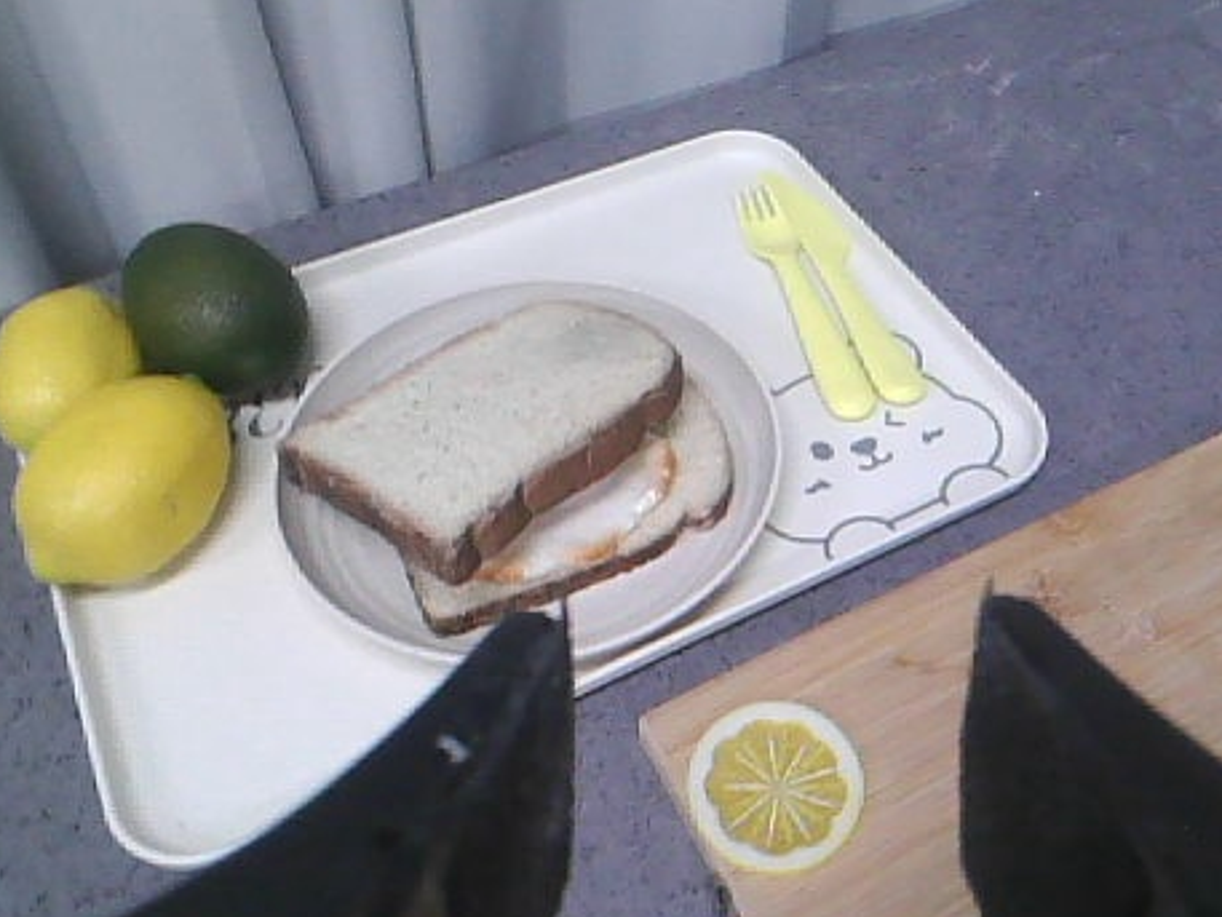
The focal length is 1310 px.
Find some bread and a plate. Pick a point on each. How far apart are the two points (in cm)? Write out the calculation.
Bread: at (498, 426), depth ≈ 48.6 cm
Plate: at (343, 560), depth ≈ 50.0 cm
Gap in the image plane ≈ 8.0 cm
Depth gap = 50.0 - 48.6 = 1.4 cm
Total distance = √(gap in the image plane² + depth gap²) = √(8.0² + 1.4²) = 8.1 cm
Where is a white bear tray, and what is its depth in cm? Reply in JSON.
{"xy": [225, 688], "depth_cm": 47.0}
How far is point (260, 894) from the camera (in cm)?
7.1
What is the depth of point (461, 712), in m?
0.095
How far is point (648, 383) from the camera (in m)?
0.500
